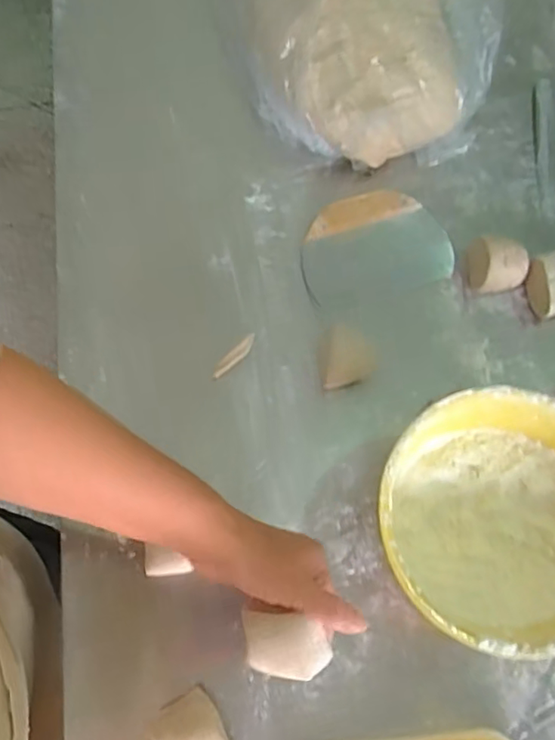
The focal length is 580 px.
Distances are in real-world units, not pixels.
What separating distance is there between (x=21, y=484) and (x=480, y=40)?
600mm

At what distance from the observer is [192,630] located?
0.493 metres

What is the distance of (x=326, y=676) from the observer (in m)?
0.474

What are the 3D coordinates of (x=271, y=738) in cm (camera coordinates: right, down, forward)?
(-0.5, 31.4, 46.0)

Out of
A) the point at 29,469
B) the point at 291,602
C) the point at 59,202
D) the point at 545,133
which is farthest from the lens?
the point at 545,133

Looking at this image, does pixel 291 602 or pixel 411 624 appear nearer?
pixel 291 602

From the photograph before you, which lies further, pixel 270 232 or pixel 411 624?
pixel 270 232

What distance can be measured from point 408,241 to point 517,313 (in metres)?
0.136

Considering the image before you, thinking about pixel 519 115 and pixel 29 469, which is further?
pixel 519 115

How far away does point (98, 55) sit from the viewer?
75.6 cm

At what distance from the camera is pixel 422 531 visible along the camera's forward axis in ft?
1.655

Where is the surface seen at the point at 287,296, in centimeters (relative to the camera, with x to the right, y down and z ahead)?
(0.9, -7.1, 60.6)

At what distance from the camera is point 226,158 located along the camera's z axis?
713mm

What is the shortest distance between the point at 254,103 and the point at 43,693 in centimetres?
66.7

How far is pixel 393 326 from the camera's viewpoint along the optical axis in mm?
600

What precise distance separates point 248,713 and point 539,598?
267 millimetres

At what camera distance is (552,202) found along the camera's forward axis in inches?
26.52

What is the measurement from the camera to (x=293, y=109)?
25.59 inches

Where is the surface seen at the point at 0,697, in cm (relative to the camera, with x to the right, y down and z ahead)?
(-17.1, 20.1, 33.0)

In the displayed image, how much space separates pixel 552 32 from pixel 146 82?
494 mm

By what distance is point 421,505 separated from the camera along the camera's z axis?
515mm

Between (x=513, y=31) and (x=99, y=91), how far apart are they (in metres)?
0.493

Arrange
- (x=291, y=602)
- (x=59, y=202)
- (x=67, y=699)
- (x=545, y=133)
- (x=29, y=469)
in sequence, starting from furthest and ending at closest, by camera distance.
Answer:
1. (x=545, y=133)
2. (x=59, y=202)
3. (x=67, y=699)
4. (x=291, y=602)
5. (x=29, y=469)
